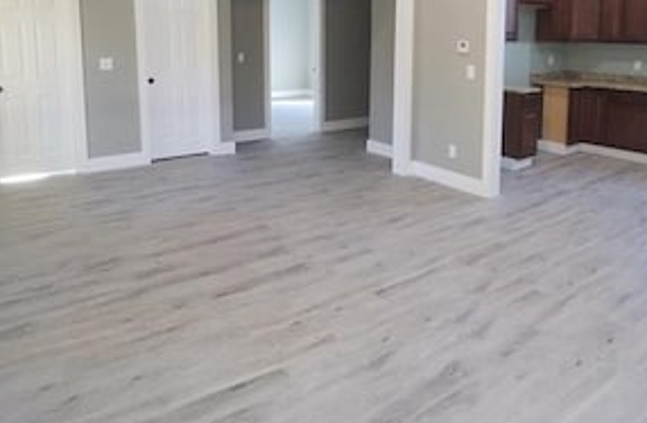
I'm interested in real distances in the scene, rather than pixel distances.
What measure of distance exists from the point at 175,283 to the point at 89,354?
0.74 meters

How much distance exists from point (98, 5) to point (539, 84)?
5303 mm

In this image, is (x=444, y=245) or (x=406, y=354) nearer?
(x=406, y=354)

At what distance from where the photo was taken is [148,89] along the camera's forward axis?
19.7 feet

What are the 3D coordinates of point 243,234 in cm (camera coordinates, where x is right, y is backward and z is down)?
(-59, -424, 12)

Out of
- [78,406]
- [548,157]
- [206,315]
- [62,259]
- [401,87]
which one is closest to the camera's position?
[78,406]

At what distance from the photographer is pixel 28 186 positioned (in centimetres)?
539

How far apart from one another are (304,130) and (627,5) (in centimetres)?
461

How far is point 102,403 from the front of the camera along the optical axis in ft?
8.21

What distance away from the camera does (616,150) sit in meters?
6.61

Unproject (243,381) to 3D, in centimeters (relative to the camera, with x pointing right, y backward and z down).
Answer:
(-35, -264, 71)

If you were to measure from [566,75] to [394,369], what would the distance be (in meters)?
5.97

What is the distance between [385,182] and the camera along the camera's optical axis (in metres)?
5.54

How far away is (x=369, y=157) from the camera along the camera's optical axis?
21.5 feet

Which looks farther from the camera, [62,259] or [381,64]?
[381,64]

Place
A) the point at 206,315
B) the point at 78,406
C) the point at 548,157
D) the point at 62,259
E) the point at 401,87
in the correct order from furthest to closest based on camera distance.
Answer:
the point at 548,157 → the point at 401,87 → the point at 62,259 → the point at 206,315 → the point at 78,406

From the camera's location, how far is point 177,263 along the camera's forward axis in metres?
3.75

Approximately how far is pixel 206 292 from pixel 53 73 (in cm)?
348

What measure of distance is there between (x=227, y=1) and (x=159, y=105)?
1440 millimetres

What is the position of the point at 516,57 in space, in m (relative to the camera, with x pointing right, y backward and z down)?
(2.45, -6.60, -1.96)

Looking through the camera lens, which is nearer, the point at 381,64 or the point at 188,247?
the point at 188,247

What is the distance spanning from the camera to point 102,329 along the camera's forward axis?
119 inches

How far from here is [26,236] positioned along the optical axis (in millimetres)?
4190
